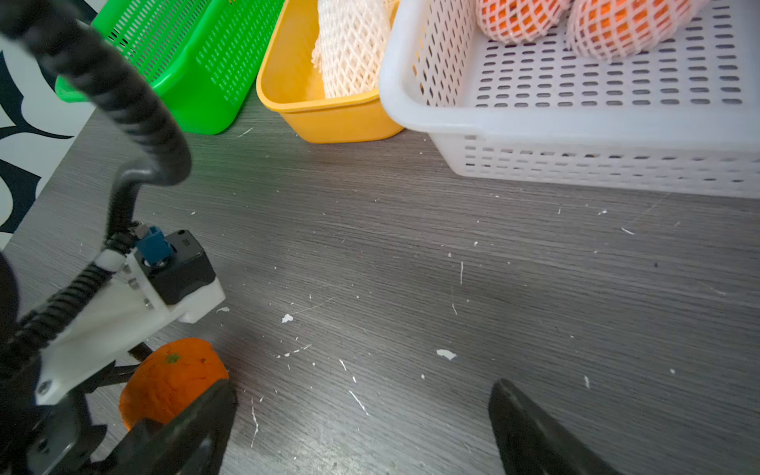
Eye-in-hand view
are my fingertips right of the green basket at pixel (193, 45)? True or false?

True.

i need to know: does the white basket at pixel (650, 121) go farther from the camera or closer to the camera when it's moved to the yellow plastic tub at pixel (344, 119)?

farther

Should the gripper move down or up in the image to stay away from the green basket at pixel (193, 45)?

down

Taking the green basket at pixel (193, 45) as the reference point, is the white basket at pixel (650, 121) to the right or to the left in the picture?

right

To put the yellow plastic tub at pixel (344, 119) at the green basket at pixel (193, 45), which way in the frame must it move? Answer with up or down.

up

